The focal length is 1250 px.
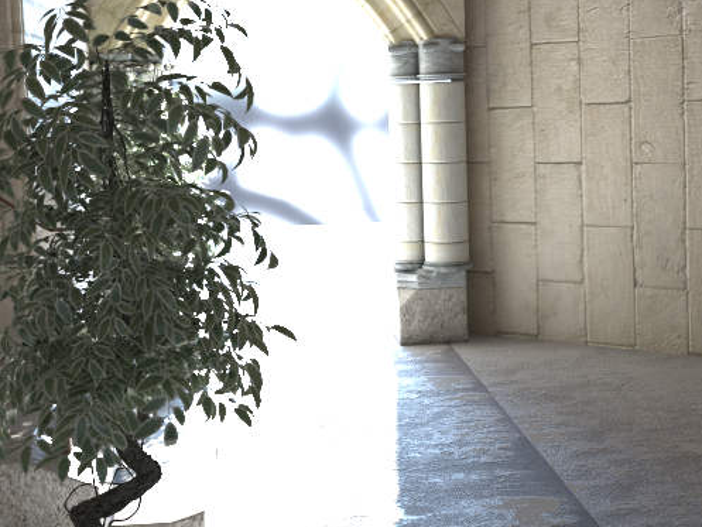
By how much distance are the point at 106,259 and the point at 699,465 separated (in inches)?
112

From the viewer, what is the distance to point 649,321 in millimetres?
6831

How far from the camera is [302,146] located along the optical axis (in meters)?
9.02

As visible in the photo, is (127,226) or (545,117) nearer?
(127,226)

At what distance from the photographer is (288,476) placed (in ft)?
15.4

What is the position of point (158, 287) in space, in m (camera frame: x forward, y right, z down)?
(2.63, -0.40, 0.05)

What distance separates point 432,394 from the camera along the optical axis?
5981 millimetres

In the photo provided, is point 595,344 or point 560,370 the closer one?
point 560,370

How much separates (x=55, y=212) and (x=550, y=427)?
297 centimetres

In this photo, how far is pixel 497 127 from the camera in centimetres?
733

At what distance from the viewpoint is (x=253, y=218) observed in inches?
114

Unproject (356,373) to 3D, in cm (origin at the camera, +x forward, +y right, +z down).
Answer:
(655, 3, 58)

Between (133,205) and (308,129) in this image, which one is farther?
(308,129)

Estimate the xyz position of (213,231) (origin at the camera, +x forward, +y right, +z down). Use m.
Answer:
(3.11, -0.34, -0.08)

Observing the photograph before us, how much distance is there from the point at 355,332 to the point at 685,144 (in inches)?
93.6

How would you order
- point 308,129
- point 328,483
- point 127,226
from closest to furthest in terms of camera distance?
point 127,226 → point 328,483 → point 308,129

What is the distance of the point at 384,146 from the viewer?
357 inches

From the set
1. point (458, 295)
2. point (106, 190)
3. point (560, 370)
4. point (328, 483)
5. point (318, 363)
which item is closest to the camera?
point (106, 190)

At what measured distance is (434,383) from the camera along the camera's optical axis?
6.23 metres

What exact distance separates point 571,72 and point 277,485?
3378mm

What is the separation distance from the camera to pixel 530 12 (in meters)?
7.10

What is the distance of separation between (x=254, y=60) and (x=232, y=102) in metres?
0.34

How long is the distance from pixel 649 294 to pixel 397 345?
148 cm
